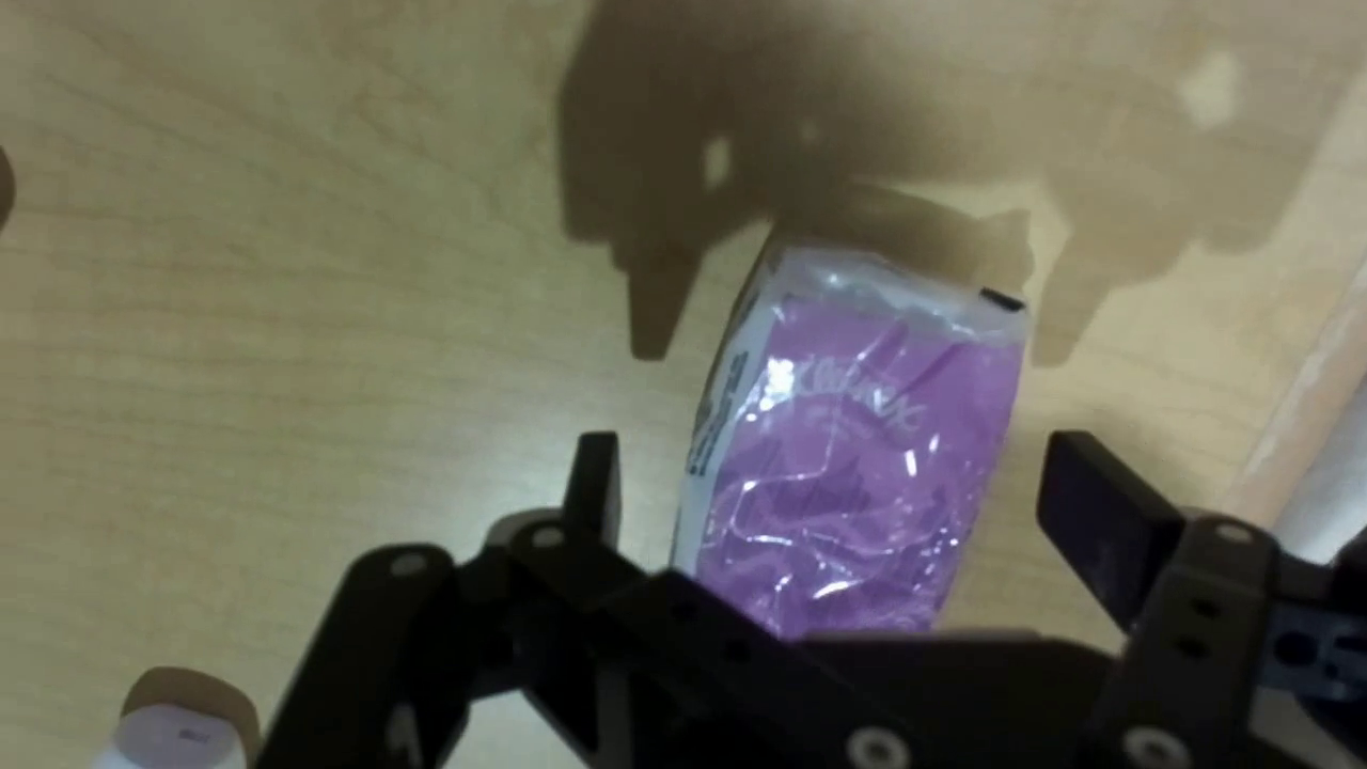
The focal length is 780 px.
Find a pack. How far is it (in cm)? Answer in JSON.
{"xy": [854, 426], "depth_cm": 16.7}
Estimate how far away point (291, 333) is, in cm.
18.8
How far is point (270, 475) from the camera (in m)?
0.20
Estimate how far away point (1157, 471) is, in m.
0.20
